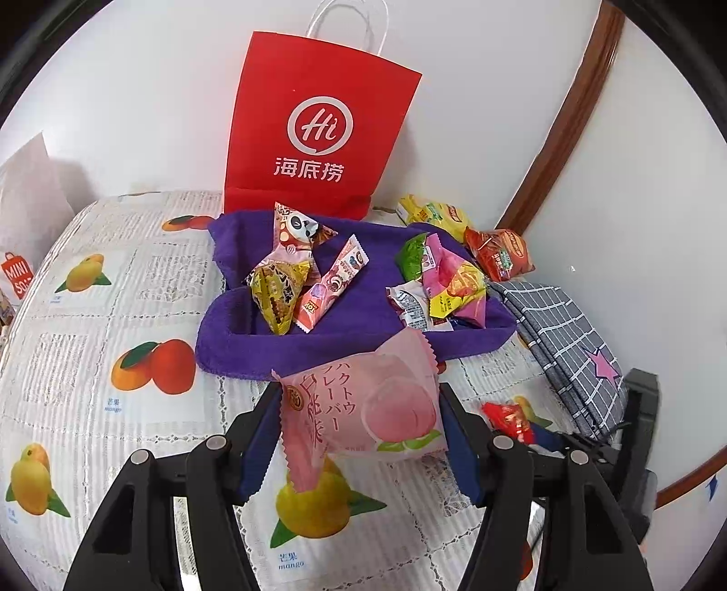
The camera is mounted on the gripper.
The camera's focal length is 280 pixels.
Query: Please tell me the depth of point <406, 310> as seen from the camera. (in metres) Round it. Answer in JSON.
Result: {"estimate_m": 0.30}
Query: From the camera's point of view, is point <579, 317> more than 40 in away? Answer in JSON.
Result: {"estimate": false}
